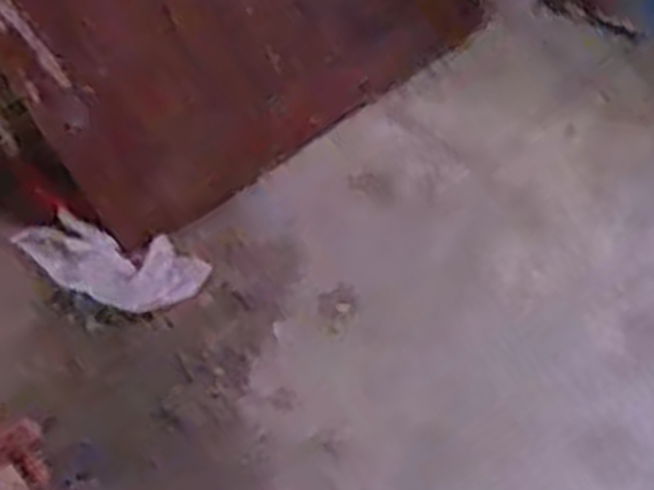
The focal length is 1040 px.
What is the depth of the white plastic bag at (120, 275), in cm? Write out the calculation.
Edges: (11, 238), (203, 287)
True size ~ 31.7 cm
Size in pixels = sqrt((203 - 11)**2 + (287 - 238)**2) = 198 px
Distance from the camera = focal length * true size / size in pixels = 1040 * 31.7 / 198 = 166.5 cm
